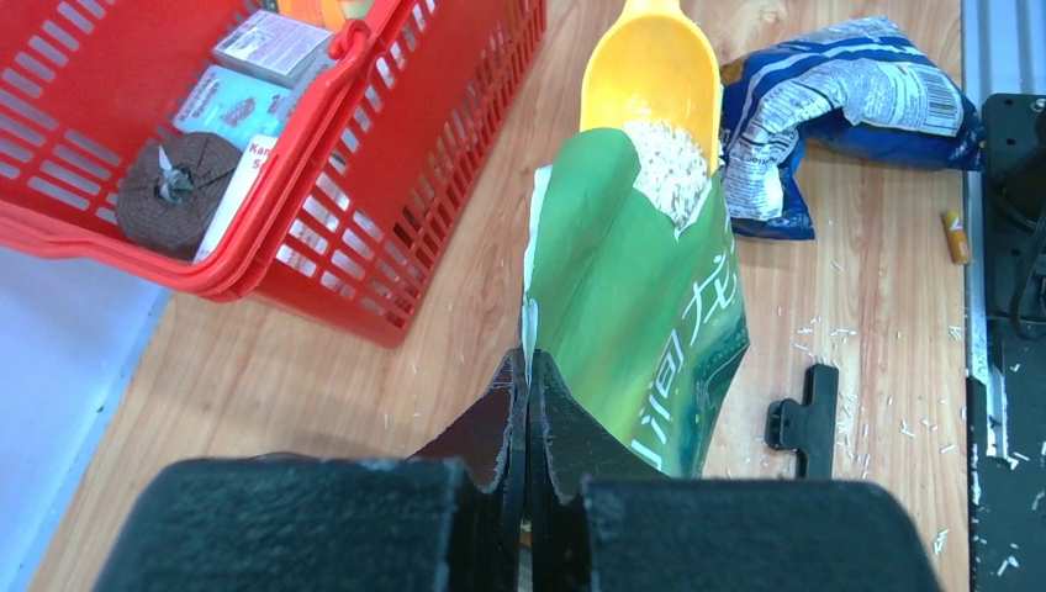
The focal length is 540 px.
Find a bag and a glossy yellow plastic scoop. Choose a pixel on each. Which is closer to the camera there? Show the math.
Bag: at (633, 302), depth ≈ 19.3 cm
Glossy yellow plastic scoop: at (651, 73), depth ≈ 24.4 cm
Depths: 19.3 < 24.4
Closer to the camera: bag
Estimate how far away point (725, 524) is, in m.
0.031
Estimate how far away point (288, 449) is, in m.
0.458
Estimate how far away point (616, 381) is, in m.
0.196
